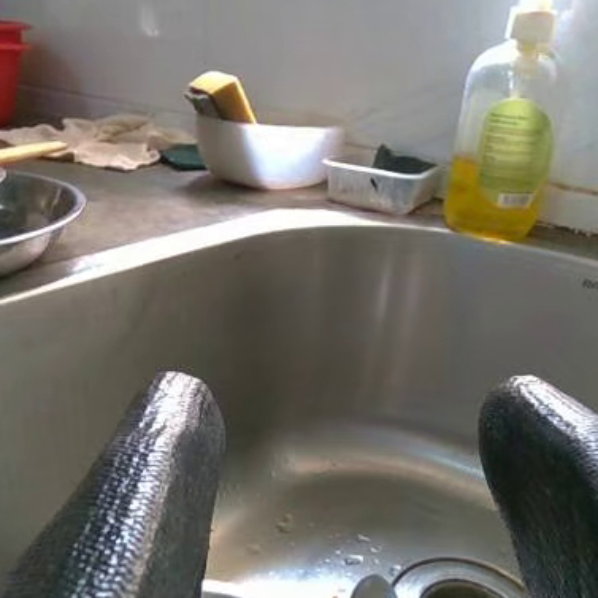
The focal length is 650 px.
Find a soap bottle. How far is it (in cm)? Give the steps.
Position in the image: (511, 102)
Edges: (463, 95), (557, 112)
Size in the image = sqrt((557 - 463)**2 + (112 - 95)**2) = 96 px
True size ~ 6.6 cm
Depth = focal length * true size / size in the image = 650 * 6.6 / 96 = 44.7 cm
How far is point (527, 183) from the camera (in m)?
0.457
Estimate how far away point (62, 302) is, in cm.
33.6
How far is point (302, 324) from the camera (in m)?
0.491
